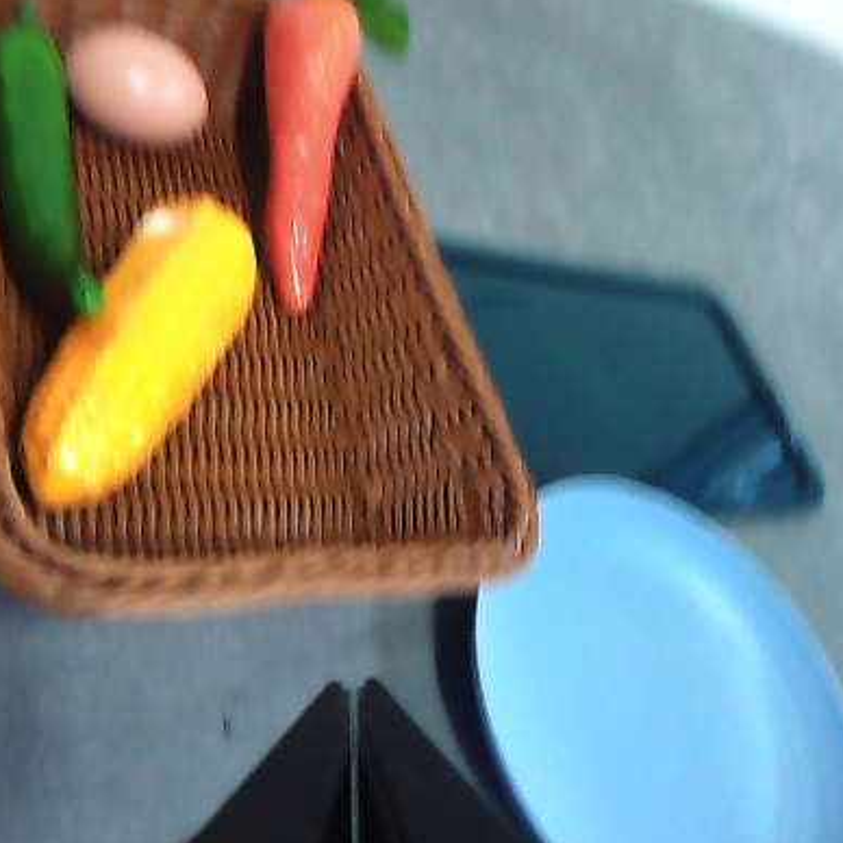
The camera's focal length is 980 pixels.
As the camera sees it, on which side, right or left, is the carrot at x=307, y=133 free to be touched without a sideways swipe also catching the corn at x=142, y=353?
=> right
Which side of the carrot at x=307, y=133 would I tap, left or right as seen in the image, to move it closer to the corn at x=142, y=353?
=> right
